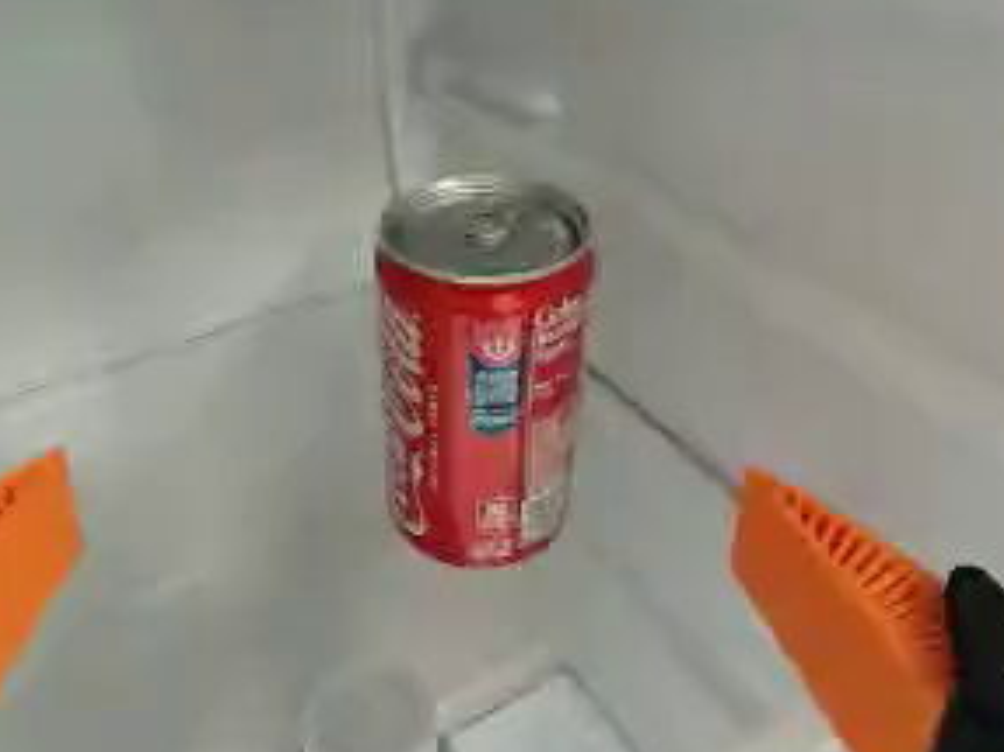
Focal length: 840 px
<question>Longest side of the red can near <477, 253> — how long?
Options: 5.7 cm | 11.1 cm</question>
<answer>11.1 cm</answer>
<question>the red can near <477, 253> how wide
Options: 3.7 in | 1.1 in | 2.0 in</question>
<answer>2.0 in</answer>
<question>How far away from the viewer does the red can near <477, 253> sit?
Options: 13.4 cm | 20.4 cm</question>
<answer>20.4 cm</answer>
